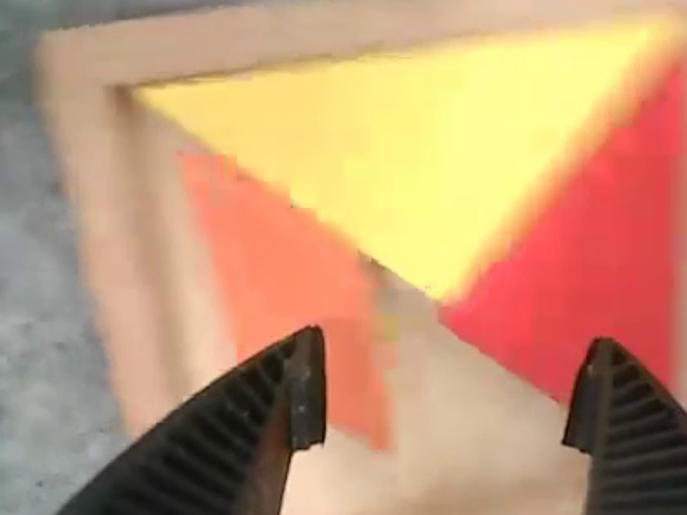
The square wooden tray at (88, 217) lies at roughly 0.137 m from the camera.
The real-world distance between the red triangle at (590, 269) and the surface at (565, 329) is approximately 0.014 m.
From the lens, the surface at (540, 483) is about 0.179 m away.
The 3D distance between the surface at (19, 31) and the square wooden tray at (88, 217) comes to 0.034 m.
The estimated distance from the surface at (540, 483) to the surface at (271, 47) is 0.116 m.
